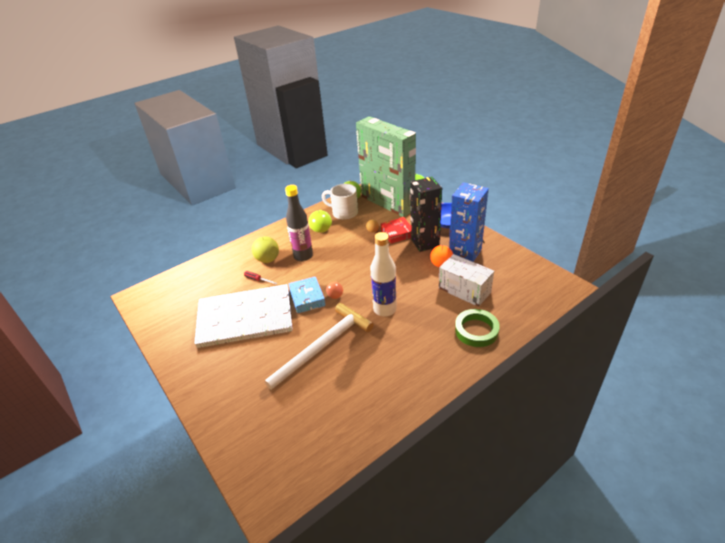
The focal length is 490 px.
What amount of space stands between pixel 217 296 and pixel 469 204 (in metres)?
0.714

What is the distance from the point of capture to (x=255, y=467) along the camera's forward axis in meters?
0.966

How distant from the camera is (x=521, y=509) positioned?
1.569 metres

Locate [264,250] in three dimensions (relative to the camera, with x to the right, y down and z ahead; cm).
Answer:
(-28.1, -6.1, 140.9)

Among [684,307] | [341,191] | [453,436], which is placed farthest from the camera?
[684,307]

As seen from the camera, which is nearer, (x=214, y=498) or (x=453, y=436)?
(x=453, y=436)

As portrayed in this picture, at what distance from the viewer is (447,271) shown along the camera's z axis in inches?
49.82

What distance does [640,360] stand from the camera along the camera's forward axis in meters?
1.980

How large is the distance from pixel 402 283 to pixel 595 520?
97.6cm

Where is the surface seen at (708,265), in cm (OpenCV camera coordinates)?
(167.0, -2.8, 238.2)

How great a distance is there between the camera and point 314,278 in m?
1.348

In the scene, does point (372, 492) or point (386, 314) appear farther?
point (386, 314)

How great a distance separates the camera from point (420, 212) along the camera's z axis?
1.360m

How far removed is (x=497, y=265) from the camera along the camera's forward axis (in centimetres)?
138.1

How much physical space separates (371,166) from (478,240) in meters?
0.440

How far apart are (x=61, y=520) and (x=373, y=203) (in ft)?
4.868

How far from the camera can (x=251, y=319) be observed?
1260mm
